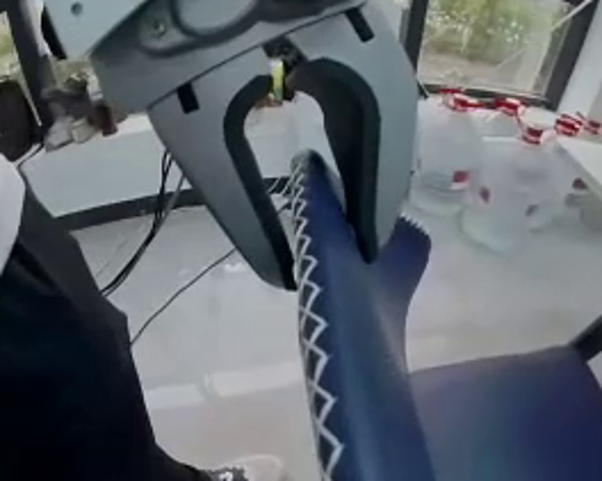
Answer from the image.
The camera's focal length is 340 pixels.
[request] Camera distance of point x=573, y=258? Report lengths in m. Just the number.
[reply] 1.236
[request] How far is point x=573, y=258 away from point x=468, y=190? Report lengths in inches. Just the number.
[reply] 23.2
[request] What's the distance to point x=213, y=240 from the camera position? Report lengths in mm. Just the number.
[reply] 1512
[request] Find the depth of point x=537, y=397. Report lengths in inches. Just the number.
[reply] 16.8
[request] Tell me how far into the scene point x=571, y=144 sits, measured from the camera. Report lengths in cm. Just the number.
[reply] 39.8
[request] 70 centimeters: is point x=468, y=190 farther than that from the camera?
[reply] Yes.
